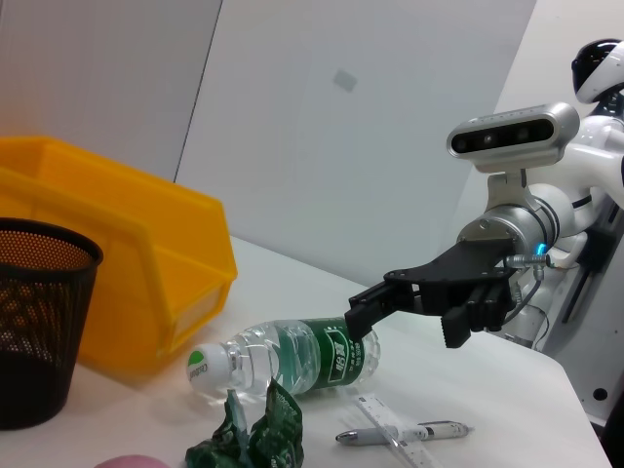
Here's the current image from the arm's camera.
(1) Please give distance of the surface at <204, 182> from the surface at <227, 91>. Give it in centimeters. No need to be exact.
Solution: Approximately 14 cm.
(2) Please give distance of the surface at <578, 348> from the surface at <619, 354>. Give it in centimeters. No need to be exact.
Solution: Approximately 14 cm.
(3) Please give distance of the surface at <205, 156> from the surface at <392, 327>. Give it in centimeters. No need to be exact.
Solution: Approximately 38 cm.
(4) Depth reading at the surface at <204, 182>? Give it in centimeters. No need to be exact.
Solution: Approximately 89 cm.
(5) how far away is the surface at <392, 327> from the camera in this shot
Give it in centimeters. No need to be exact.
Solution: Approximately 73 cm.
